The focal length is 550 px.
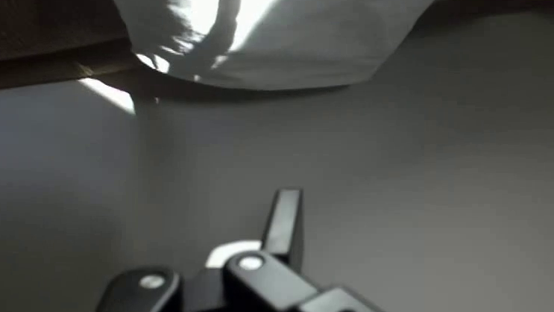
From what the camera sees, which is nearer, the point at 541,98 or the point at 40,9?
the point at 40,9

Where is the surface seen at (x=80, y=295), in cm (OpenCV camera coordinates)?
(-11.5, 8.3, 34.3)

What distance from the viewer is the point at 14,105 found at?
1.306 feet

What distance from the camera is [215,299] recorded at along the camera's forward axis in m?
0.115

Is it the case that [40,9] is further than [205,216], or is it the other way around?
[205,216]

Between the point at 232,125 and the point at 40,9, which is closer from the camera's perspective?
the point at 40,9

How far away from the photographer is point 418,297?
1.055 ft

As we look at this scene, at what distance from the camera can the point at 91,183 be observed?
1.221 feet

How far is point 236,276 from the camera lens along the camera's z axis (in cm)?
11.2

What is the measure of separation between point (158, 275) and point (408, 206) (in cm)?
25.5

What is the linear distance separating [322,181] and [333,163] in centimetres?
1.4

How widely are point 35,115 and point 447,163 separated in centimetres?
28.0

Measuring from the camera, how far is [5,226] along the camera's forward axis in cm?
36.7

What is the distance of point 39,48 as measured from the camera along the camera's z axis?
0.325 meters

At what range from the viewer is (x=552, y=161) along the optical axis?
347 mm

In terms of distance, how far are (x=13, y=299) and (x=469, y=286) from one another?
0.272 meters

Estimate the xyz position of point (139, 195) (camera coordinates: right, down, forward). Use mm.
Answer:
(-87, 25, 366)
